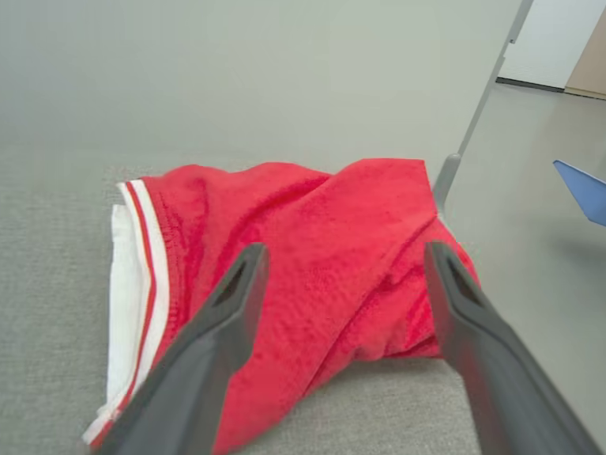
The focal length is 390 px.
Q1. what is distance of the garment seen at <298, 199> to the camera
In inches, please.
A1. The garment seen at <298, 199> sits about 11 inches away.

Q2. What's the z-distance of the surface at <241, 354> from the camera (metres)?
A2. That's 0.09 metres.

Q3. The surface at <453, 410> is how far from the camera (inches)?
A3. I'd estimate 9 inches.

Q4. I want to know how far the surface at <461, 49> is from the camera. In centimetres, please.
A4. Depth: 76 centimetres.

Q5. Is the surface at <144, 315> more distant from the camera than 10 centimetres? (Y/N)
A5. Y

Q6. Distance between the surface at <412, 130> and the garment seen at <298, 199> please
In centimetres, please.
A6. About 66 centimetres apart.

